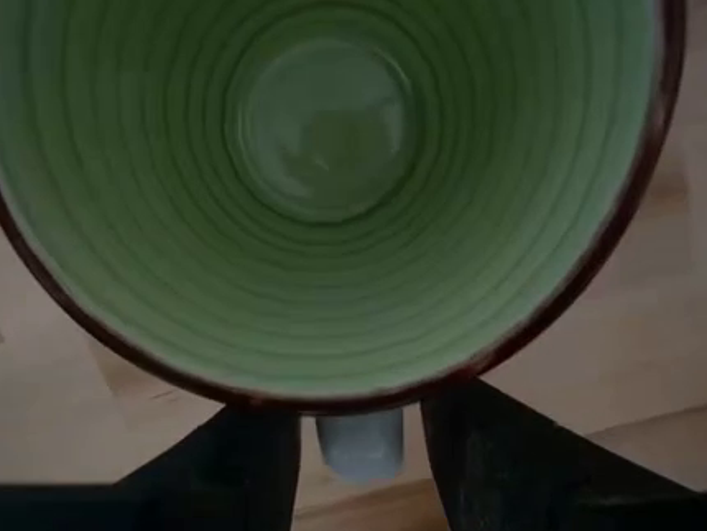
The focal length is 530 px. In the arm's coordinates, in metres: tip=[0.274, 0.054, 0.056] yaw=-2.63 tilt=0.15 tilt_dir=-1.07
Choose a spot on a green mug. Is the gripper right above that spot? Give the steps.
Green mug: at (313, 180)
Going straight down, the gripper lands at: (368, 385)
Gap right in the image: about -0.011 m
Gap up in the image: about 0.042 m
Image right, in the arm's axes = (cos(yaw), sin(yaw)) = (cos(-2.63), sin(-2.63)) = (-0.872, -0.490)
Image up, in the arm's axes = (-sin(yaw), cos(yaw)) = (0.490, -0.872)
Move = gap right * image right + gap up * image up = -0.011 * (-0.872, -0.490) + 0.042 * (0.490, -0.872) = (0.030, -0.031) m
New position = tip + move = (0.274, 0.054) + (0.030, -0.031) = (0.304, 0.023) m
Length of the move = sqrt(0.030^2 + (-0.031)^2) = 0.043 m
Lined up (within 0.02 m)? 0.043 >= 0.02, so no
